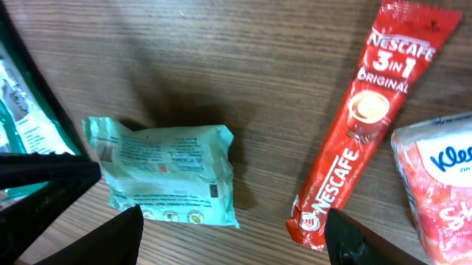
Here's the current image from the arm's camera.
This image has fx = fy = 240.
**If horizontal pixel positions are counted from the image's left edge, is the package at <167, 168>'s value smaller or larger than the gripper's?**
smaller

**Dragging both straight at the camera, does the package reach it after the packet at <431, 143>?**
yes

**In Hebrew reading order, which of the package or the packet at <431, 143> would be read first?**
the packet

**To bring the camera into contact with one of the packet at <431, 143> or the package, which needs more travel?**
the package

